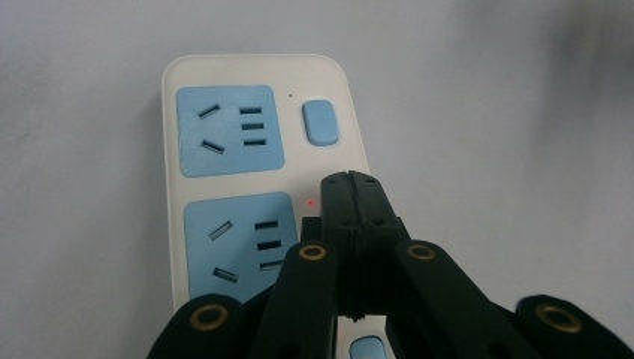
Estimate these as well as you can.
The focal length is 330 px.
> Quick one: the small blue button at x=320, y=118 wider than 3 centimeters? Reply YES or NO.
NO.
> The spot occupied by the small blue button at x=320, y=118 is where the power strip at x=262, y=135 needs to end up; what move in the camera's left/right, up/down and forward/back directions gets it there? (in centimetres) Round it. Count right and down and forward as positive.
2, -1, 1
